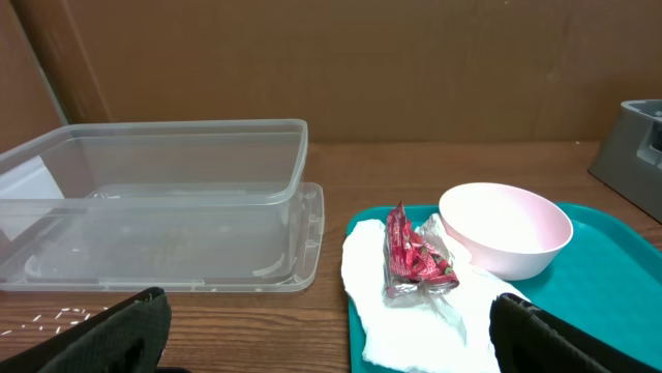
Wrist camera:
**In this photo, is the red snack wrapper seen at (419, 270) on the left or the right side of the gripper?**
right

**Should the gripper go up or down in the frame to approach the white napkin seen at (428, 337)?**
down

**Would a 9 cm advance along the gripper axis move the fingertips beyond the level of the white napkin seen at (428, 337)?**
No.

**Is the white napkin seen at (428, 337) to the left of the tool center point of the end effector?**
No.

